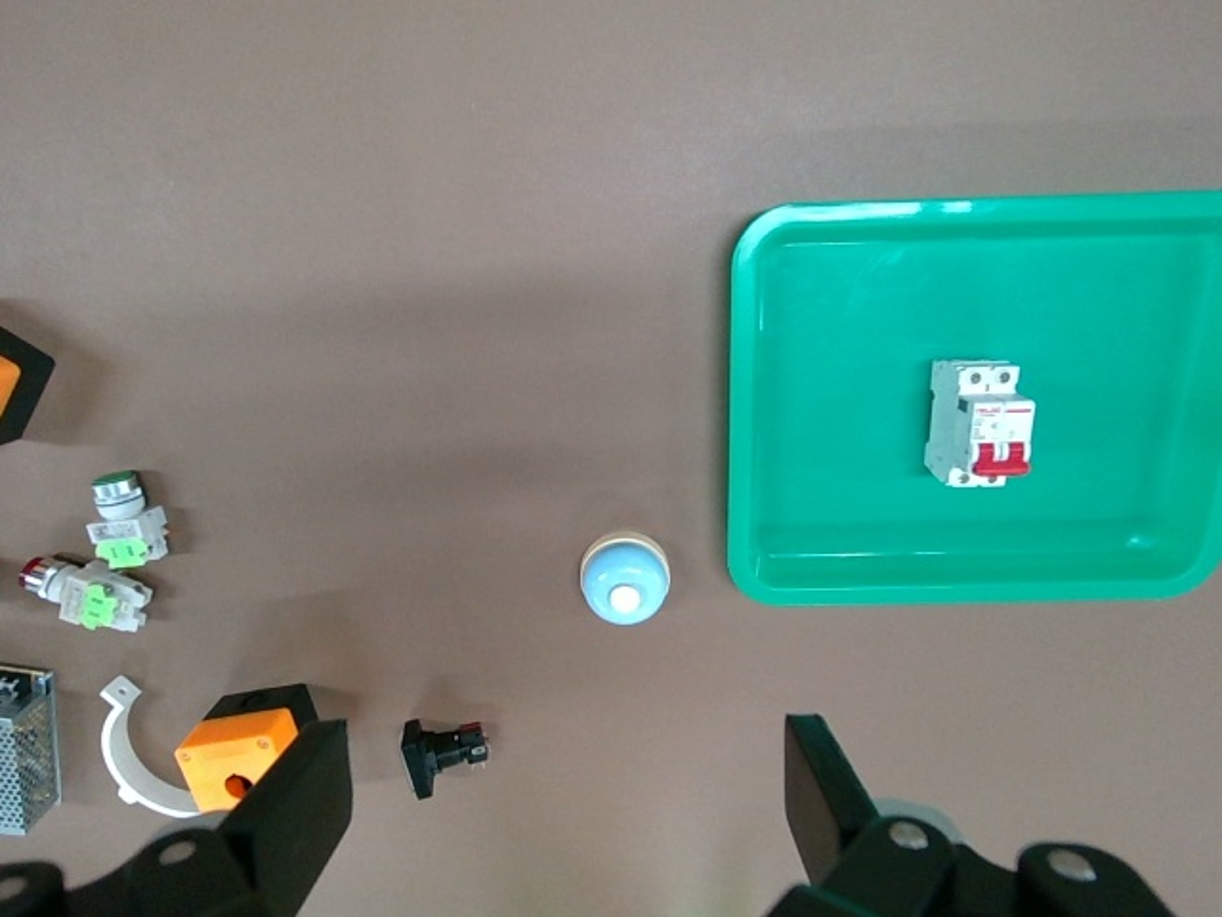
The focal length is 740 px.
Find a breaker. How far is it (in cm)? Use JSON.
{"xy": [982, 421], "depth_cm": 43.1}
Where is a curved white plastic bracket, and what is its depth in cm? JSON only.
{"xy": [142, 788], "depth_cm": 59.0}
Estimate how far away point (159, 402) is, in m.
0.509
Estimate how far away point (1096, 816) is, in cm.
59.5
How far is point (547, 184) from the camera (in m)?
0.460
